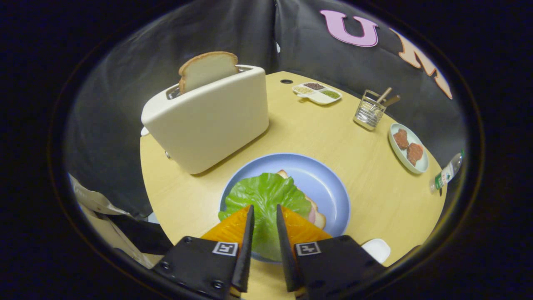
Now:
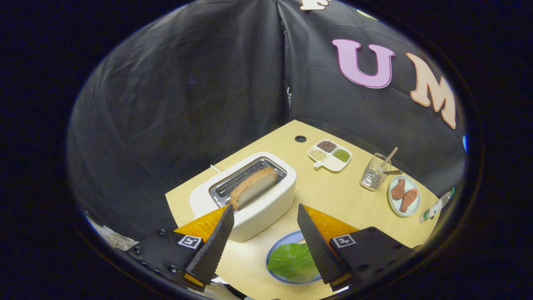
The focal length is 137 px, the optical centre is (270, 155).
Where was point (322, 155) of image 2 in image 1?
[308, 91]
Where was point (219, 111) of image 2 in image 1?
hidden
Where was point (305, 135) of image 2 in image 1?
[292, 79]
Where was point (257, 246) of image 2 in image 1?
[218, 182]
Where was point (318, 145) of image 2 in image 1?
[304, 84]
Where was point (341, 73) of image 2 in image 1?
[329, 33]
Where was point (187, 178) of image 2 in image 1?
hidden
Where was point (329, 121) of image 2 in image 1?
[319, 73]
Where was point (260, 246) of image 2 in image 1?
[221, 180]
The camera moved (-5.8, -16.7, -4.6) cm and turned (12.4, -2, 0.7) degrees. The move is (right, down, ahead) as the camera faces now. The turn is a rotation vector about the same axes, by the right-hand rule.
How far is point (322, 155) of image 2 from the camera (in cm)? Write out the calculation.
In image 1: (308, 91)
Lens distortion: too large to triangulate
Depth by eye: about 52.1 cm
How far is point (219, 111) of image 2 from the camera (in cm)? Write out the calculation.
In image 1: hidden, so can't triangulate
Depth by eye: about 66.5 cm
